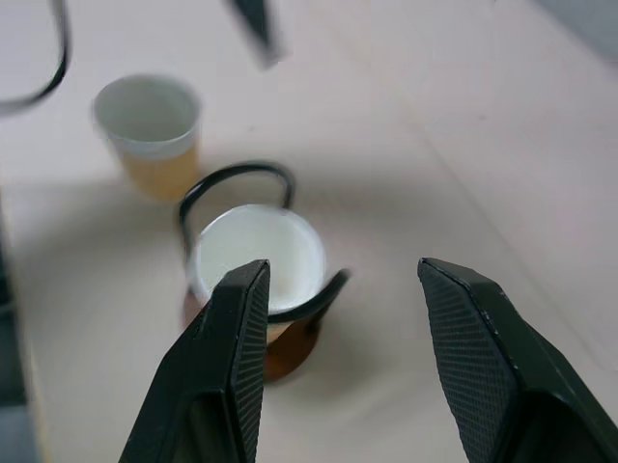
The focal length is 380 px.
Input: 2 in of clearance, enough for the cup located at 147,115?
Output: no
